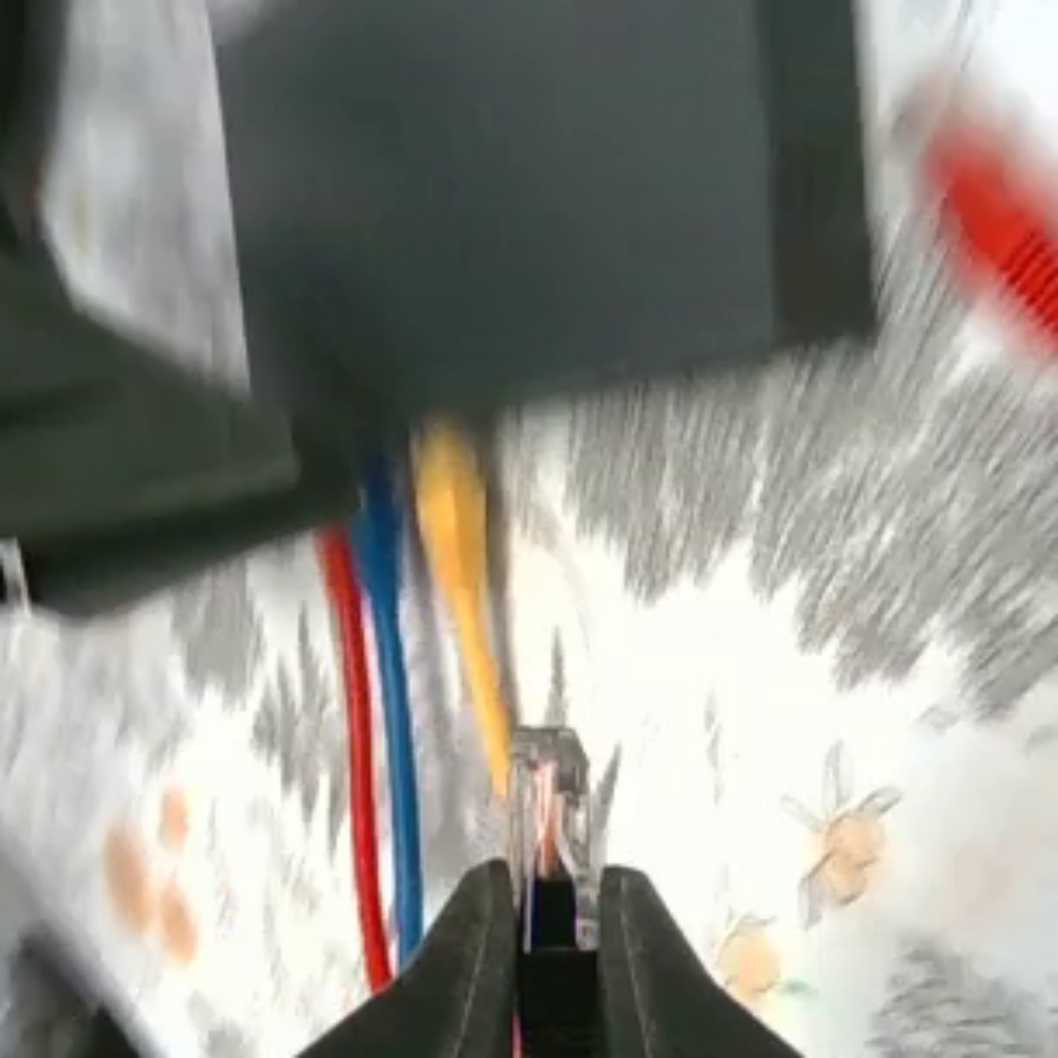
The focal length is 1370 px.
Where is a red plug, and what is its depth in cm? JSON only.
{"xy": [1000, 227], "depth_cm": 19.4}
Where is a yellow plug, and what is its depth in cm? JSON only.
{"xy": [445, 476], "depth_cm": 28.0}
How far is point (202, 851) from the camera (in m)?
0.43
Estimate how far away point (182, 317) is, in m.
0.39
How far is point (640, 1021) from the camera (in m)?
0.10
